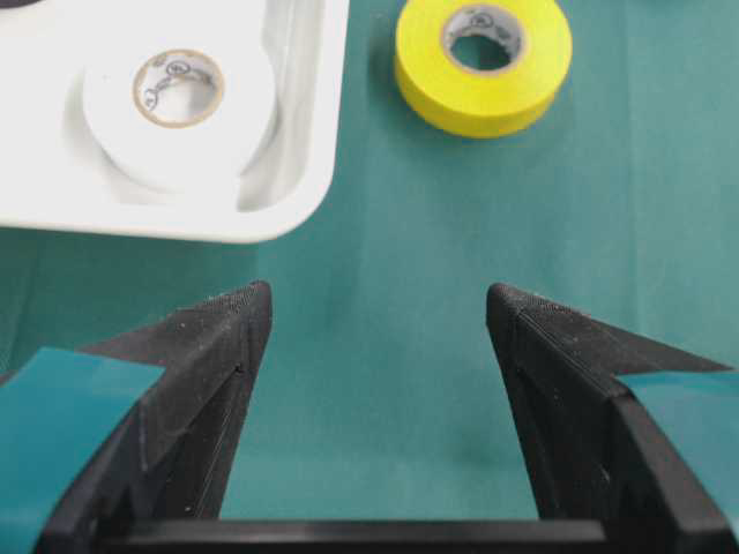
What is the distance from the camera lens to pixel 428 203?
0.932 feet

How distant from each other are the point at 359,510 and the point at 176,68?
0.589ft

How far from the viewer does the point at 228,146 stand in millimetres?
273

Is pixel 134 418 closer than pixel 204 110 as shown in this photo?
Yes

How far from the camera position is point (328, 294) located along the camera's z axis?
27.1cm

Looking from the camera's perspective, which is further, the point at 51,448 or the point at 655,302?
the point at 655,302

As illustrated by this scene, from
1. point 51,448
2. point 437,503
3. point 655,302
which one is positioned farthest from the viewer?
point 655,302

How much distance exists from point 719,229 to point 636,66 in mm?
77

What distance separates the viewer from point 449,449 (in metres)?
0.253

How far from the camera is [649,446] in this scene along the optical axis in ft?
0.252

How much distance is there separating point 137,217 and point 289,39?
0.112 meters

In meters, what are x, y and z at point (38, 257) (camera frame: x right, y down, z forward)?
(-0.118, -0.006, 0.273)

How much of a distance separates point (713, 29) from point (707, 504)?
11.97 inches

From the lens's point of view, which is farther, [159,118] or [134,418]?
[159,118]

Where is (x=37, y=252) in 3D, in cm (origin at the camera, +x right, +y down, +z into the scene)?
(-11.9, -0.8, 27.3)

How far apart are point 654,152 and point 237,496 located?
8.16 inches

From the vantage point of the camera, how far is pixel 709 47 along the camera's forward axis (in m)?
0.313

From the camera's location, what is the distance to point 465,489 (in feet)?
0.817

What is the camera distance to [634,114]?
0.300 meters

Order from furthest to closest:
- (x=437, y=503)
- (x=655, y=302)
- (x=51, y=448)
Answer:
1. (x=655, y=302)
2. (x=437, y=503)
3. (x=51, y=448)

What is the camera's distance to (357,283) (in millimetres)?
272

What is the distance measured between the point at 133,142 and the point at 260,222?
0.067m

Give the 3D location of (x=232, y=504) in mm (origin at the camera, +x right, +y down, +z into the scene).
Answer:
(-42, 77, 246)
